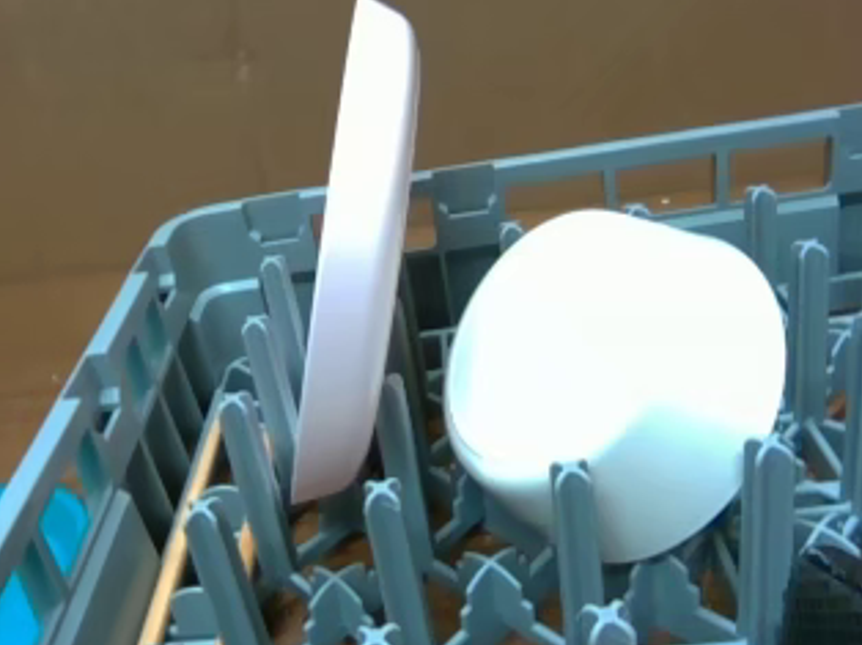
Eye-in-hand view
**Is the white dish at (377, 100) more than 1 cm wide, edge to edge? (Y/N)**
Y

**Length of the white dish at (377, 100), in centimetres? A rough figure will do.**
I'd put the white dish at (377, 100) at 15 cm.

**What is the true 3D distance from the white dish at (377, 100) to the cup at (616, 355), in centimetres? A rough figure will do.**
It comes to 10 cm.

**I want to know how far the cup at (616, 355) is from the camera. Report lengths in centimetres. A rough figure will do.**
Maybe 26 cm.

